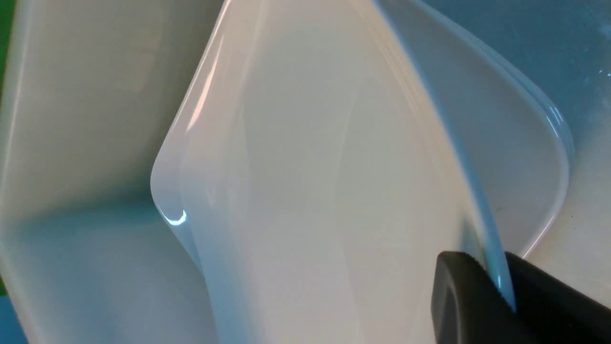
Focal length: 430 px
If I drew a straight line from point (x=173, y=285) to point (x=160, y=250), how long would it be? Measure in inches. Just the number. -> 1.4
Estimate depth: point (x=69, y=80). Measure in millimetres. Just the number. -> 286
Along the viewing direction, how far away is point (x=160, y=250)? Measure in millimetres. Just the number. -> 358
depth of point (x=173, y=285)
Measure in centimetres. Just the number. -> 33.6
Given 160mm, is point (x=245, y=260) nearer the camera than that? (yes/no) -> no
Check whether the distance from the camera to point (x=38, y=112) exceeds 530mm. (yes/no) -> no
